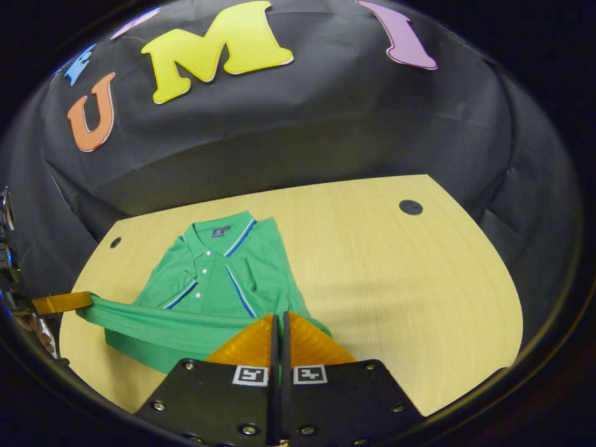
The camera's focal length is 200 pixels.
Compared with point (346, 274), is point (113, 230) closer to the camera? Yes or no?
no
What is the depth value of point (246, 119)? Roughly is fine. Tell me briefly.
Roughly 0.37 meters.
depth of point (415, 169)
Roughly is fine. Answer in a sentence.
The depth is 0.47 meters.
How far away does point (358, 188) sit from the point where this was shot? Roughly is fine. Answer in a sentence.
It's about 0.46 meters away.
How far back from the lens is point (181, 151)? Roughly is fine. Answer in a sentence.
I'd estimate 0.40 meters.
How far off is point (275, 157) from whoever took this picture? Roughly is fine. Tell me briefly.
Approximately 0.44 meters.
Tell me the distance between point (415, 169) and point (246, 119). Roughly is fine. Tell me briefly.
Estimated: 0.45 meters.
